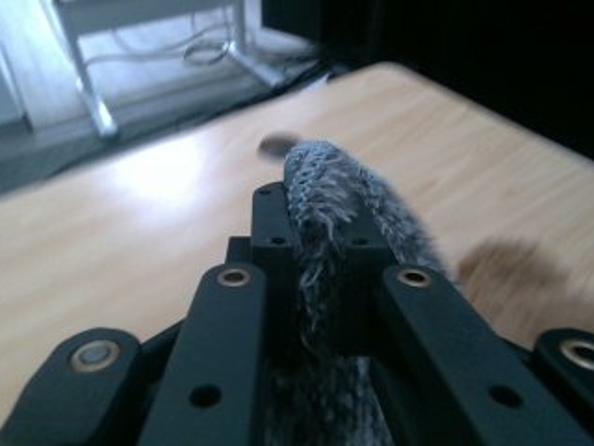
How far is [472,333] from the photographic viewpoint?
6.3cm

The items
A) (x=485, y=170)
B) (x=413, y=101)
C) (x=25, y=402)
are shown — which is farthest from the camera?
(x=413, y=101)

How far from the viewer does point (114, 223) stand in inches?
13.80

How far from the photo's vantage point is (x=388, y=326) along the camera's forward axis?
2.91 inches

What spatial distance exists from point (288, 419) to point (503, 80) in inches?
52.96

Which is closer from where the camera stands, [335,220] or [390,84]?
[335,220]

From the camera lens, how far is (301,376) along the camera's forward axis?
0.09 m

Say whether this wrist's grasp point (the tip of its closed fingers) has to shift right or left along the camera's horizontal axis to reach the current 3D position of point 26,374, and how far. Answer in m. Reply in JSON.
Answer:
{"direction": "left", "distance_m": 0.177}

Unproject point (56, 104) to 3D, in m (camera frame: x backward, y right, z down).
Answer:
(-1.662, -1.029, -0.504)

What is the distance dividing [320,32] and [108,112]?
961 millimetres

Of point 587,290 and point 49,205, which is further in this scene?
point 49,205

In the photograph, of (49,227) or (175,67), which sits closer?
(49,227)

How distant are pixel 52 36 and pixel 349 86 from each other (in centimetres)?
228.5

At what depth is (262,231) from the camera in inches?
3.58

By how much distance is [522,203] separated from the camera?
15.33 inches

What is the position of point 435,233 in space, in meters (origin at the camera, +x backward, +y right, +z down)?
(-0.358, 0.120, 0.009)

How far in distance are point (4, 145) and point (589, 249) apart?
1.77 meters

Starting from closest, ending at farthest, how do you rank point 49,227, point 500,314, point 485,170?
point 500,314
point 49,227
point 485,170

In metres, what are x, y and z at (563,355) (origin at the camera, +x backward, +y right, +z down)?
(-0.062, 0.040, 0.020)

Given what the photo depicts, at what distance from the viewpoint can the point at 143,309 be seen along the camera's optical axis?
29.2 centimetres

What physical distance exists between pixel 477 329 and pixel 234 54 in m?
2.14

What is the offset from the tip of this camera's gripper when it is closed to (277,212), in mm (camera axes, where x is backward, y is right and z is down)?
(8, -4, 2)

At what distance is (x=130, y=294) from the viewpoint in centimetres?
30.0

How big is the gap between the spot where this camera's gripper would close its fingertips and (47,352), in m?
0.25

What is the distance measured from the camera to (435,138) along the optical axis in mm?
462

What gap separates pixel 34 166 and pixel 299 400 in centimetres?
161.4

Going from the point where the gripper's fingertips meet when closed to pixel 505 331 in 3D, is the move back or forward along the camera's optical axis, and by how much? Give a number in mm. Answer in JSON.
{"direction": "forward", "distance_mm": 184}
